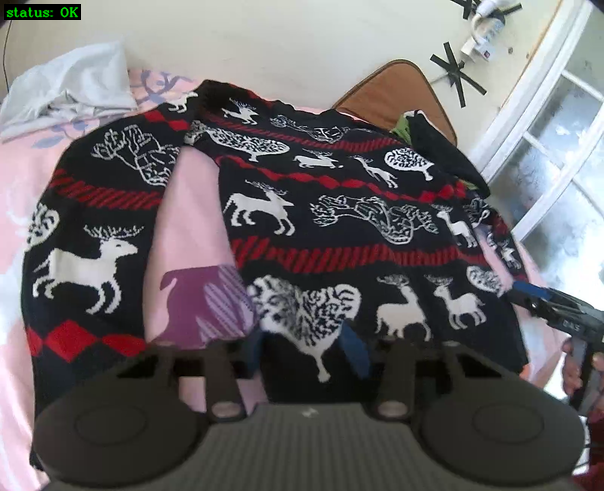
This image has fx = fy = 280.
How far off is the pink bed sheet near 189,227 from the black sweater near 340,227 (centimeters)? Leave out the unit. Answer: 12.4
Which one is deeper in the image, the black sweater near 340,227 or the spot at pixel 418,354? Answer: black sweater near 340,227
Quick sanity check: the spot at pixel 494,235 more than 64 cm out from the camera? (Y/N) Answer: N
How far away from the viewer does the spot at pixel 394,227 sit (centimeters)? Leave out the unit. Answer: 28.9
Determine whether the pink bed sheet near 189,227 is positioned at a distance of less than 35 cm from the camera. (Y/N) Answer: Y
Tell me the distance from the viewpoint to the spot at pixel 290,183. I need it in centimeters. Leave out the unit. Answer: 26.6
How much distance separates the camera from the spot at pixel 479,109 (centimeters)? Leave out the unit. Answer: 61.6
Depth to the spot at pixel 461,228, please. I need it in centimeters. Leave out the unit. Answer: 34.2
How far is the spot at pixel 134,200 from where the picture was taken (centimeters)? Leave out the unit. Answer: 17.9
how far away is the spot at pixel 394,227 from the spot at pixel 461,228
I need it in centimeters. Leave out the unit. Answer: 12.9
